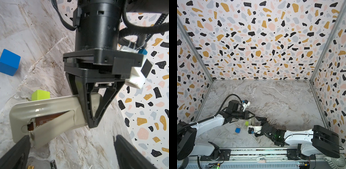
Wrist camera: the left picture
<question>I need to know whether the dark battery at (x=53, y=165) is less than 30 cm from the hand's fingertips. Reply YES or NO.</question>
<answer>YES</answer>
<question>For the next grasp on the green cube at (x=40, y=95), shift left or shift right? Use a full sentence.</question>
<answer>Compared with the jaws, the green cube at (x=40, y=95) is off to the left.</answer>
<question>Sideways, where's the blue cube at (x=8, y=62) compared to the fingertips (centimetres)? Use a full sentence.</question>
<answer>The left/right displacement of the blue cube at (x=8, y=62) relative to the tool tip is 11.4 cm left.</answer>
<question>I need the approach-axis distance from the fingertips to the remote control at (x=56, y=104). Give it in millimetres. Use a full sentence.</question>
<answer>Ignoring sideways offset, the remote control at (x=56, y=104) is ahead of the fingertips along the gripper's pointing direction by 41 mm.</answer>
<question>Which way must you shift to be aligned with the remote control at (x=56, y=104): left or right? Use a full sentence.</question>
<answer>With the gripper as reference, the remote control at (x=56, y=104) sits to the left.</answer>
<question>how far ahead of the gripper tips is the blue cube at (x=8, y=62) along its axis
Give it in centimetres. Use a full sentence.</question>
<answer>Along the tool axis, the blue cube at (x=8, y=62) sits beyond the tool tip by 11.1 cm.</answer>
